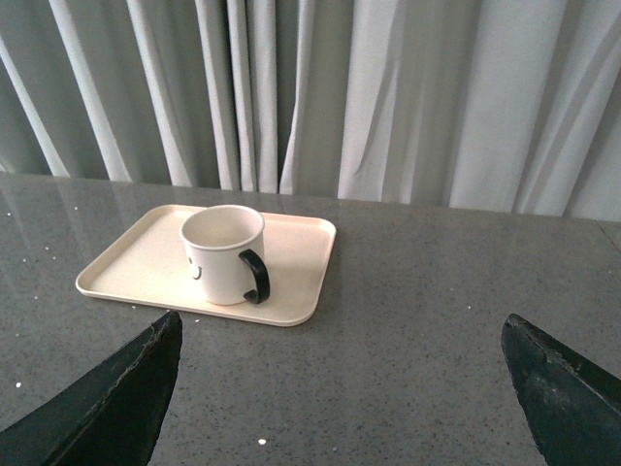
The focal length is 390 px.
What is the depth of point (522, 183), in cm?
59.5
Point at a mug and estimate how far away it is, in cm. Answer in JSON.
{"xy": [223, 235], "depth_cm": 48.7}
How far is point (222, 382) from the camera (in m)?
0.362
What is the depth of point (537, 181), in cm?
58.0
